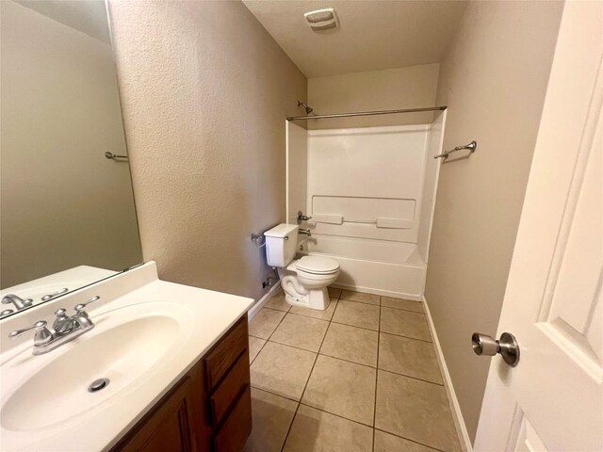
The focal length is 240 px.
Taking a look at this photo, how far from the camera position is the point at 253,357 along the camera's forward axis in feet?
5.42

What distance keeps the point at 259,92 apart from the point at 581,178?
1.97m

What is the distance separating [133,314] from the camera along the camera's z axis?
887 millimetres

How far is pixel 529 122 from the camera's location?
0.78 meters

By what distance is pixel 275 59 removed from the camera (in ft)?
6.82

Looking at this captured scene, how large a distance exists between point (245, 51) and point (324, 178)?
163 cm

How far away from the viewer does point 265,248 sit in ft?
7.17

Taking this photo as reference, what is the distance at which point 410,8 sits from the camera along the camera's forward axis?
1.62m

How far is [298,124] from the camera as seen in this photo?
269 centimetres

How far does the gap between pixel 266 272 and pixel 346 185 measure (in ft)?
4.79

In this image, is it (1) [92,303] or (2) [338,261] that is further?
(2) [338,261]

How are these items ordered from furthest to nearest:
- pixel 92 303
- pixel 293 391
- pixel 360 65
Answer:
pixel 360 65 → pixel 293 391 → pixel 92 303

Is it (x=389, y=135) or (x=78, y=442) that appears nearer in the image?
(x=78, y=442)

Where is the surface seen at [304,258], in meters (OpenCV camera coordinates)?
(0.03, 0.32, 2.33)

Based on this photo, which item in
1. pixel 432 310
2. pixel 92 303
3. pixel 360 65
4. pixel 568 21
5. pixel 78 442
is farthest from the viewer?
pixel 360 65

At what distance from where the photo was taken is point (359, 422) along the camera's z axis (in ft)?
4.08

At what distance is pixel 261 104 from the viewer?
192cm

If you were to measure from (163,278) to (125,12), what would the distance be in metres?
1.14

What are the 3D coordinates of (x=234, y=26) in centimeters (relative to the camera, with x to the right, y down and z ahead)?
(-43, -128, 155)

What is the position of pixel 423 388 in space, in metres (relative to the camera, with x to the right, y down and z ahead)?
(0.73, 0.97, 1.43)

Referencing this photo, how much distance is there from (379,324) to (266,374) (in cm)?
102

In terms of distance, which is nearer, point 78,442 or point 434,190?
point 78,442

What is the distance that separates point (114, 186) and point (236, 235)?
0.84 metres
